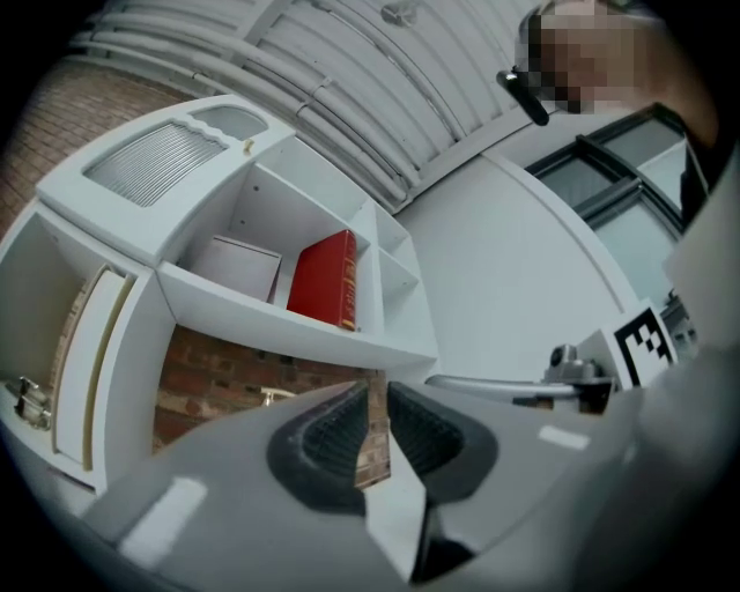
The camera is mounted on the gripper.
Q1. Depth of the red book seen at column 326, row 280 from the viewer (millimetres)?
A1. roughly 376 millimetres

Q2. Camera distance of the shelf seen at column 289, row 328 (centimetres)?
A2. roughly 27.2 centimetres

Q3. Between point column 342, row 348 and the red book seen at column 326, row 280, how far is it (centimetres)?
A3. roughly 15.8 centimetres

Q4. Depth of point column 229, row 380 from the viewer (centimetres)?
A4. roughly 34.1 centimetres

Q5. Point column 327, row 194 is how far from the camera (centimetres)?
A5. roughly 66.6 centimetres

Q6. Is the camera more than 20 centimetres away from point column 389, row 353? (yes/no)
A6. yes

